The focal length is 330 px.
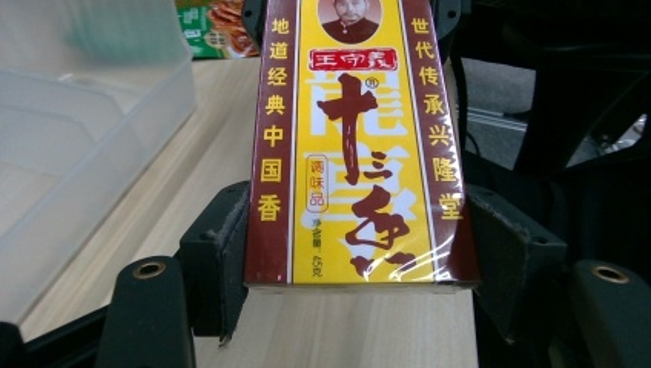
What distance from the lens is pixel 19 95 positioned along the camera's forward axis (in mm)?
199

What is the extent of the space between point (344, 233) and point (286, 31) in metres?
0.066

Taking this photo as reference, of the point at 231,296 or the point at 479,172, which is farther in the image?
the point at 479,172

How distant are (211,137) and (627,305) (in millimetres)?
256

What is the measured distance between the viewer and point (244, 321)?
0.174 metres

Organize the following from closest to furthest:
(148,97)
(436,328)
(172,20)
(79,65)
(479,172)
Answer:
(436,328) < (148,97) < (172,20) < (79,65) < (479,172)

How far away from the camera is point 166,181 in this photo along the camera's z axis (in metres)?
0.229

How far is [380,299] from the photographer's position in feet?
0.615

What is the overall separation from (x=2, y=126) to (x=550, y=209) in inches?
16.79

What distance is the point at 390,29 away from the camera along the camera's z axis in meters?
0.102

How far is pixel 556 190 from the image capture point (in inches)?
13.13

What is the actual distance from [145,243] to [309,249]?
0.532 ft

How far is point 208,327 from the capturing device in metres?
0.065

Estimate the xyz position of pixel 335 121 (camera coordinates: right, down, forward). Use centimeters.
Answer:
(0.3, -1.7, 8.9)

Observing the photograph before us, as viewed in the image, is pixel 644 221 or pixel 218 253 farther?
pixel 644 221

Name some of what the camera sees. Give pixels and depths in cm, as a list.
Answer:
- box (353, 146): 8.6 cm

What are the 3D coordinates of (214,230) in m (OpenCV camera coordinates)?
(-0.021, 0.009, 0.064)

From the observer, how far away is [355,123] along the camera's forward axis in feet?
0.291
